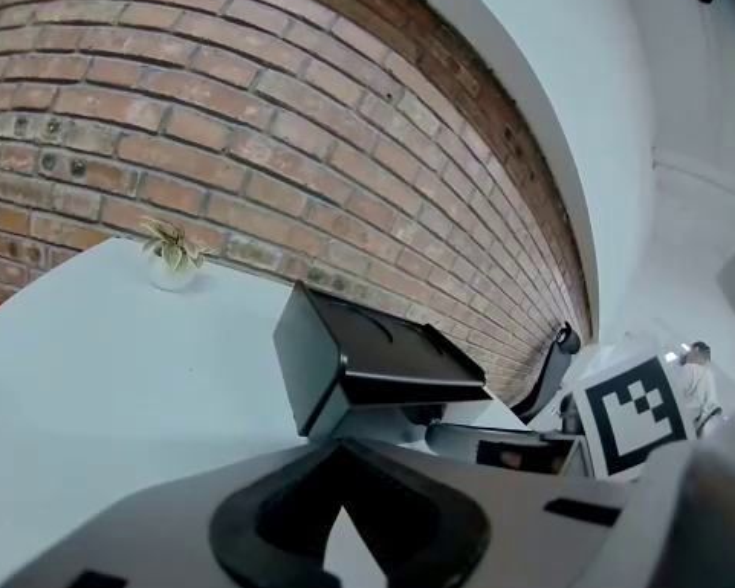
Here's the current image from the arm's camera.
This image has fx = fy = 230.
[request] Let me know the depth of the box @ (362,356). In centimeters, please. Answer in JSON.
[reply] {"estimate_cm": 17.9}
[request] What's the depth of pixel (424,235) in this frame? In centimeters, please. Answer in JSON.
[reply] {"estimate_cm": 56.3}
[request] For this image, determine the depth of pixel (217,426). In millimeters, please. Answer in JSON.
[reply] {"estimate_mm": 124}
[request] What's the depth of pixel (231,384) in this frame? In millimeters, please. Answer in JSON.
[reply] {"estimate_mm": 164}
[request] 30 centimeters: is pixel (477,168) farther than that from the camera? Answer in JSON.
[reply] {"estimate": true}
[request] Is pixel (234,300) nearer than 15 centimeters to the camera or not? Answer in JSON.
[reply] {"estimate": false}
